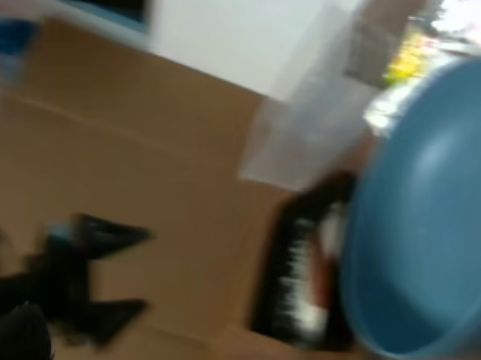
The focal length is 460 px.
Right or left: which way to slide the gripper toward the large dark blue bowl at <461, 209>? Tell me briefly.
The large dark blue bowl at <461, 209>? right.
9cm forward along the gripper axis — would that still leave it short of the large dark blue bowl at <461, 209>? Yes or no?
yes
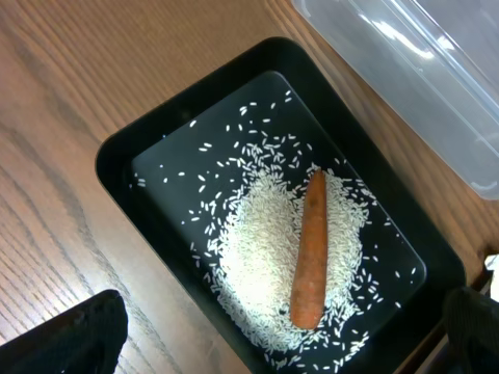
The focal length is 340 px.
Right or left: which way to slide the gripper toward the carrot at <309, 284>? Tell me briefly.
The carrot at <309, 284>? right.
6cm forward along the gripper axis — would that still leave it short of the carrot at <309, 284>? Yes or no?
yes
